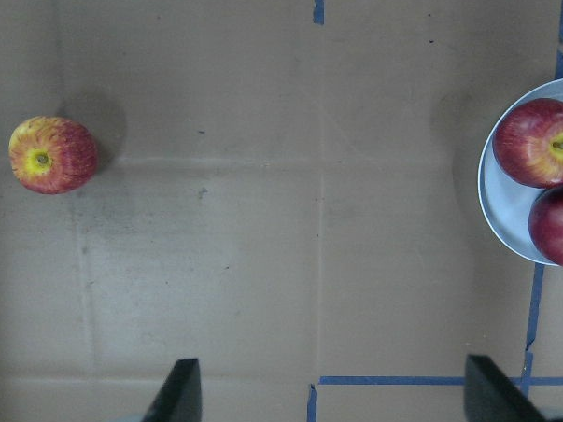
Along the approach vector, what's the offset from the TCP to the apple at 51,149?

Roughly 222 millimeters.

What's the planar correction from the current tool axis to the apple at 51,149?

226 millimeters to the left, then 89 millimeters up.

